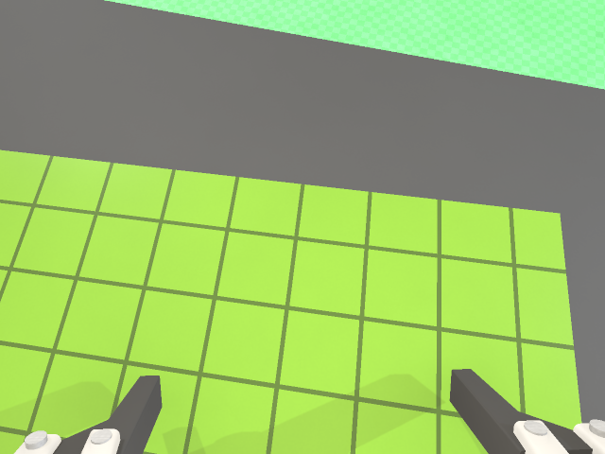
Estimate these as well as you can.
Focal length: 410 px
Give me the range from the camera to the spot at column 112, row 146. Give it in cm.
Its depth is about 16.3 centimetres.

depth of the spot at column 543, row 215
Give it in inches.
That's 6.3 inches.

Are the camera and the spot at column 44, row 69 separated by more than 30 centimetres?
nope

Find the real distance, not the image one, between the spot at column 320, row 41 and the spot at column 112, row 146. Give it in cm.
Approximately 10.1 centimetres.

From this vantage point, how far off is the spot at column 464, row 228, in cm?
It's roughly 15.6 centimetres from the lens.

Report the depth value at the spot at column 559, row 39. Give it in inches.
Approximately 46.2 inches.

